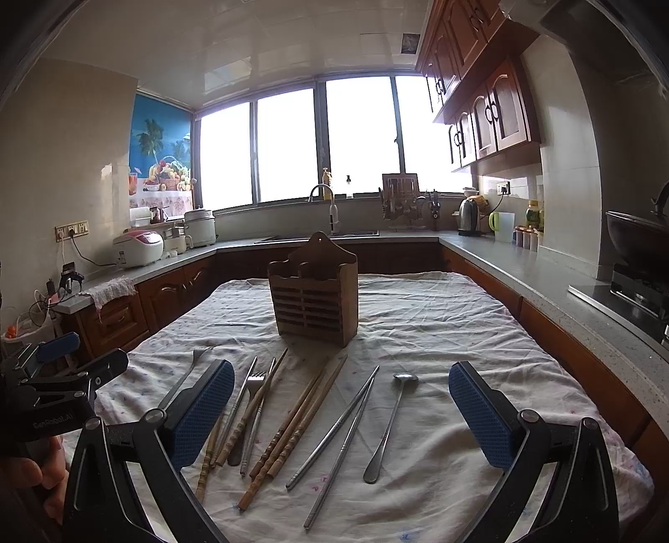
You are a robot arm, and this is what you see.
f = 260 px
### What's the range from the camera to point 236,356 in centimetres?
40.4 cm

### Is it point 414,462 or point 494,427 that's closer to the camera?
point 494,427

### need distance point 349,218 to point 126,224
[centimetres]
168.9 cm

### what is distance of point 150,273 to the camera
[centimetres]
102.4 cm

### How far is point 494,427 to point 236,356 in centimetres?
41.6 cm

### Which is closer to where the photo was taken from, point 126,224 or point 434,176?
point 126,224

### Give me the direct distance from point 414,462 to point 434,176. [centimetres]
219.6 cm

